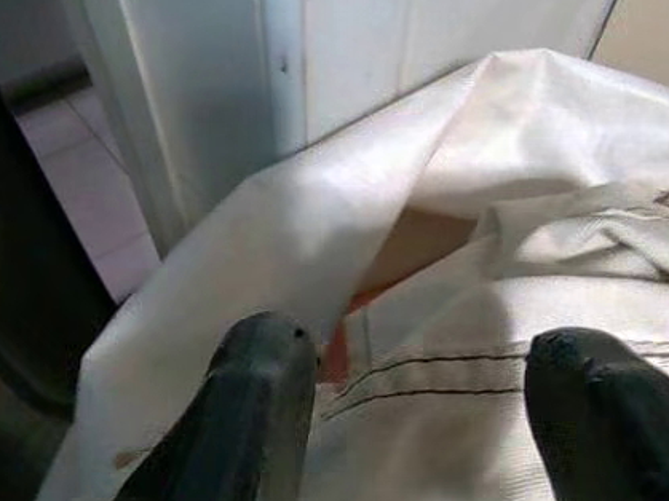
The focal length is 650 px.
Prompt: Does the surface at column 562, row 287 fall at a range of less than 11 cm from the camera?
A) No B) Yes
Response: A

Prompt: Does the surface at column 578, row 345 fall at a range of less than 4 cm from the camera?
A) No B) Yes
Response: A

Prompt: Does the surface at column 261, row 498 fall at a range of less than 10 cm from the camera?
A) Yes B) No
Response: A

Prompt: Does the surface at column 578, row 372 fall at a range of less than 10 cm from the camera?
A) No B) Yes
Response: B

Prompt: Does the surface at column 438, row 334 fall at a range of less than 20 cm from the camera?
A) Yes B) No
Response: A

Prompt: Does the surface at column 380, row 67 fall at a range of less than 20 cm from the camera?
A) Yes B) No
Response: B

